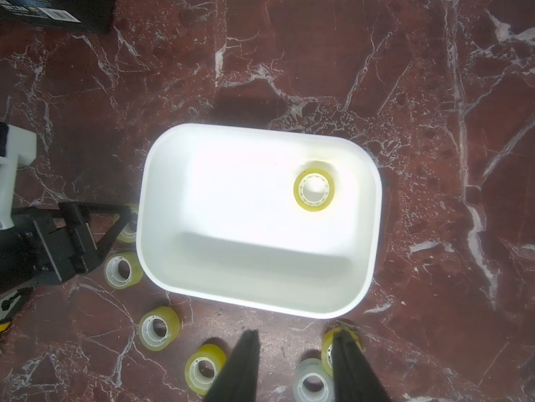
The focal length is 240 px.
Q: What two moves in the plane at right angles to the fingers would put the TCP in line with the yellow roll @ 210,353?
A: Left by 10.5 cm, down by 19.9 cm.
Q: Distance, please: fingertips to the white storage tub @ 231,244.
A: 22.8 cm.
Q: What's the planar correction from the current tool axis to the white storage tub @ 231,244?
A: Left by 8.2 cm, down by 9.3 cm.
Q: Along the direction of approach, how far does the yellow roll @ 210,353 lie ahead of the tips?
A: 12.7 cm.
